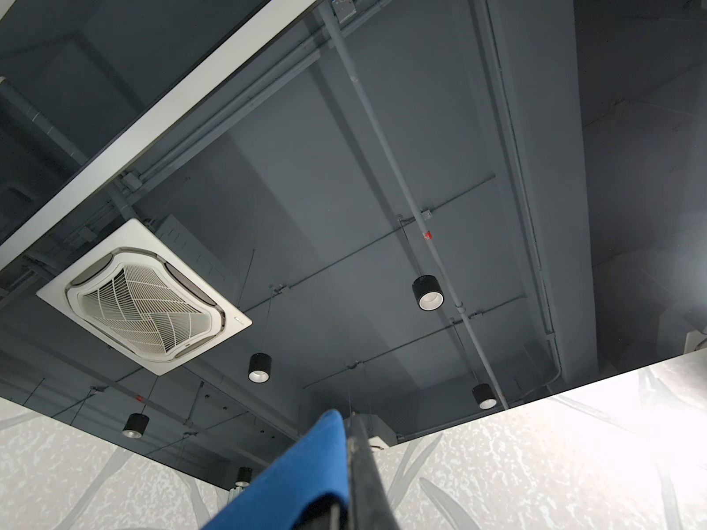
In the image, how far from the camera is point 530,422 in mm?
572

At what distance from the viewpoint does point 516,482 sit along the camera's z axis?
52.9 cm

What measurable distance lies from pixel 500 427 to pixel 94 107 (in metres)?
2.793

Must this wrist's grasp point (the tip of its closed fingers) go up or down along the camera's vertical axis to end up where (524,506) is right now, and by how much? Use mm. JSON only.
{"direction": "down", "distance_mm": 320}

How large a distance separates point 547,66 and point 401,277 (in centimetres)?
187.3

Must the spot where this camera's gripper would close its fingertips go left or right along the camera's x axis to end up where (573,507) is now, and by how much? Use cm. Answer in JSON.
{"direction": "right", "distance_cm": 34.5}

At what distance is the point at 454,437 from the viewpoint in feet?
2.010

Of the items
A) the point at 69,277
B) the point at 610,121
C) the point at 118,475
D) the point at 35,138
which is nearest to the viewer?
the point at 118,475

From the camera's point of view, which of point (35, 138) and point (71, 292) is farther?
point (35, 138)

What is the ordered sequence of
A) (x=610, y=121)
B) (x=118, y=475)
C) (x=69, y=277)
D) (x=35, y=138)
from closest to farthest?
(x=118, y=475) < (x=69, y=277) < (x=35, y=138) < (x=610, y=121)

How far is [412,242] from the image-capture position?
9.142 feet

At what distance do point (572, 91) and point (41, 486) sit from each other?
2442mm

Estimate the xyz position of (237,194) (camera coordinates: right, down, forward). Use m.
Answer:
(-0.953, -0.534, 2.375)

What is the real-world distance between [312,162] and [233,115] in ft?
2.496

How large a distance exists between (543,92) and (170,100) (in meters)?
1.875

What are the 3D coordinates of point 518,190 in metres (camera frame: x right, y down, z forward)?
(1.174, -0.504, 2.207)

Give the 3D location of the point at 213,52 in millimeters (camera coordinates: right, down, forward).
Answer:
(-520, -734, 1068)

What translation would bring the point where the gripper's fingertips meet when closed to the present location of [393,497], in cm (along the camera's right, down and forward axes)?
(8.3, 38.1, 50.5)

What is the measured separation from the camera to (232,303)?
1961 mm

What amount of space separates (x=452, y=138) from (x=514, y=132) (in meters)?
0.507

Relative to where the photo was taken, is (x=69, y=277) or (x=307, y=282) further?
(x=307, y=282)

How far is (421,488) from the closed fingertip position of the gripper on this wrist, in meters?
0.621

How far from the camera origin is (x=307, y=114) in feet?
6.870

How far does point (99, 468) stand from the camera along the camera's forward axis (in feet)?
1.719

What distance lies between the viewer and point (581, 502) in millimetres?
482

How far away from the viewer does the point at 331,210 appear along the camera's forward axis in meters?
2.538

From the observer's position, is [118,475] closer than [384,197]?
Yes
